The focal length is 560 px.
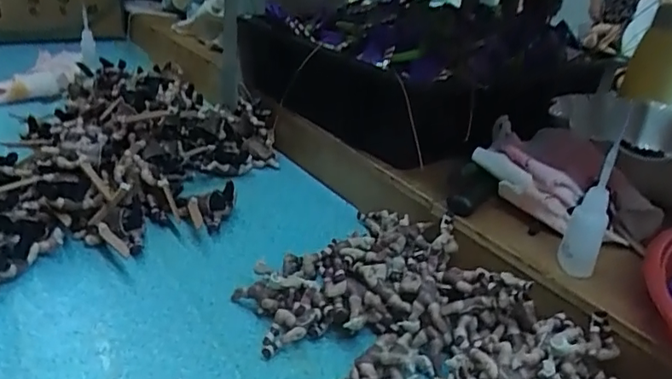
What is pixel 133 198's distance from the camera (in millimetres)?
507

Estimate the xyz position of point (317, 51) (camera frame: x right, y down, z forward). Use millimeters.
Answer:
(-19, -145, 589)

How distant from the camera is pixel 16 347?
375mm

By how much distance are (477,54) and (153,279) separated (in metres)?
0.401

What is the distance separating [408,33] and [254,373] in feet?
1.473

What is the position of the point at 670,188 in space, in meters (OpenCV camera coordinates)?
(0.307, -0.001, 0.512)

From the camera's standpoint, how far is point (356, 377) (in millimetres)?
372

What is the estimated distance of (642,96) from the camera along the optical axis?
2.308ft

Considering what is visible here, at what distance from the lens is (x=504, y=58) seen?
632mm

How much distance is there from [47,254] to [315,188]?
0.283 metres

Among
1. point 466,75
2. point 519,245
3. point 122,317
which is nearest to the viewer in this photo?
point 122,317

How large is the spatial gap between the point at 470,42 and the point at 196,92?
15.10 inches

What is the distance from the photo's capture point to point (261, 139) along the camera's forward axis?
68.5 centimetres

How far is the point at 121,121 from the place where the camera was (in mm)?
537

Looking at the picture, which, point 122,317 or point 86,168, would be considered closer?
point 122,317

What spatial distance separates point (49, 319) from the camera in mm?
406

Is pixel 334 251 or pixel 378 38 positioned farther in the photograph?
pixel 378 38

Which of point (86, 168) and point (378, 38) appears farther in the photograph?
point (378, 38)

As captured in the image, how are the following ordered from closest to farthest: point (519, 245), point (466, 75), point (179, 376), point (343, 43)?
1. point (179, 376)
2. point (519, 245)
3. point (466, 75)
4. point (343, 43)

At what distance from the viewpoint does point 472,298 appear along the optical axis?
16.25 inches

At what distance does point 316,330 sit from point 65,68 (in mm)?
605

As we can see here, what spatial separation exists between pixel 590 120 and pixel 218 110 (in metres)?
0.440

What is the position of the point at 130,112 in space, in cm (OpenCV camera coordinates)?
(-19.8, -7.5, 54.0)
